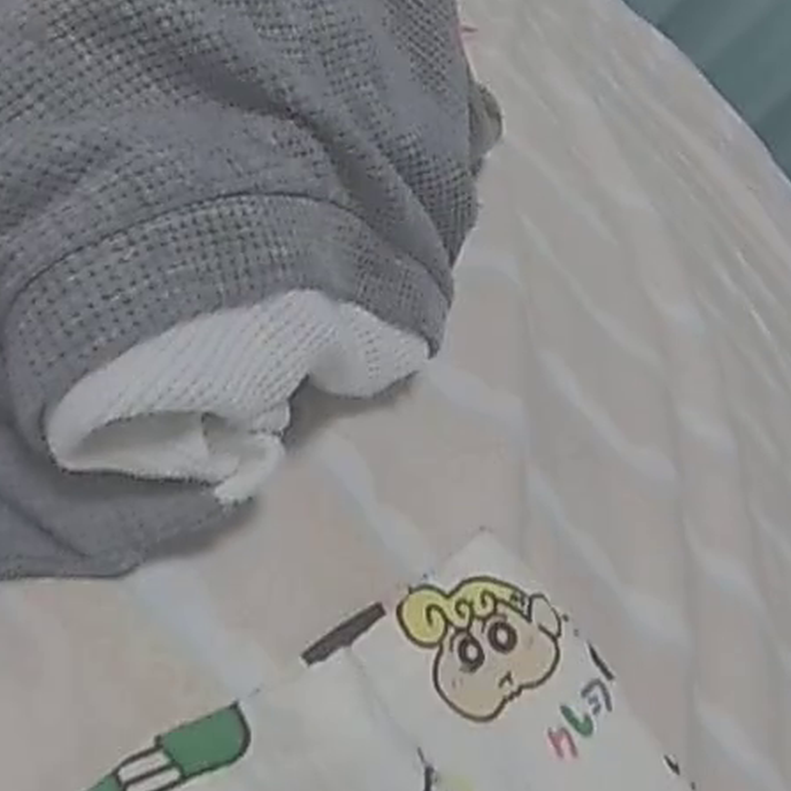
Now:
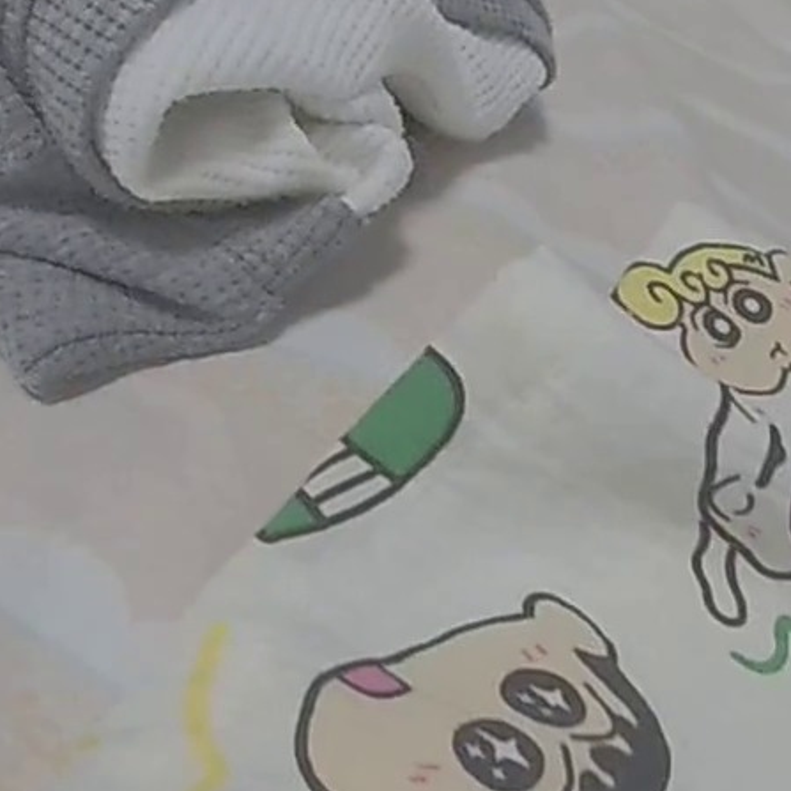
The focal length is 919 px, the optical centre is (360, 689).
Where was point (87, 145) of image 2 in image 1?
[34, 420]
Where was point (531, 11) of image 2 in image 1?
[440, 299]
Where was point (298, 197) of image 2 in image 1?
[183, 483]
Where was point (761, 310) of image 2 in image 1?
[507, 641]
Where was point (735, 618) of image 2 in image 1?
out of view
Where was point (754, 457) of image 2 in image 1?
out of view
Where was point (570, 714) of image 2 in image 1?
out of view
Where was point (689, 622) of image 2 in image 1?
out of view
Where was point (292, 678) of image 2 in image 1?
out of view
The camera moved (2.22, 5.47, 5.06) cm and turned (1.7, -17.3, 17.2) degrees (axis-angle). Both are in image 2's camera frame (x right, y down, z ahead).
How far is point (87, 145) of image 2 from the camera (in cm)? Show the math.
In image 1: (34, 420)
Lens distortion: too large to triangulate
Depth ~ 13.4 cm
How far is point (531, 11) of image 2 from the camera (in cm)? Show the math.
In image 1: (440, 299)
Lens distortion: too large to triangulate
Depth ~ 21.2 cm
